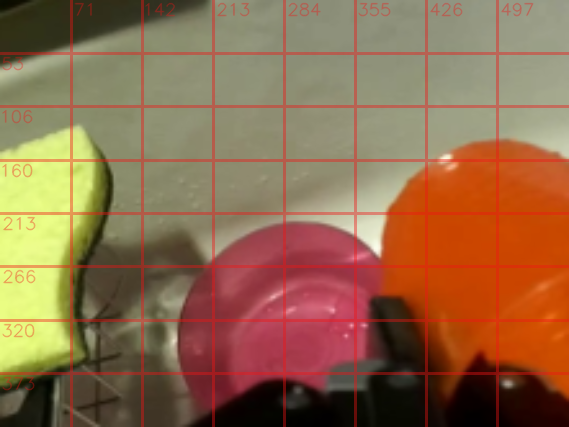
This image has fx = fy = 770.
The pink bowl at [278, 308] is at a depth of 454 millimeters.
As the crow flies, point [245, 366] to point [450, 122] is 179 millimeters.
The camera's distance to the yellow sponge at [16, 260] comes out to 316 millimeters.
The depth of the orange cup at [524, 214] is 157 millimeters.
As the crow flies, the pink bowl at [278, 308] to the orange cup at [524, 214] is 307 millimeters.
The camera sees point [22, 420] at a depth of 302 millimeters.
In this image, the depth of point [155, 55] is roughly 387 millimeters.
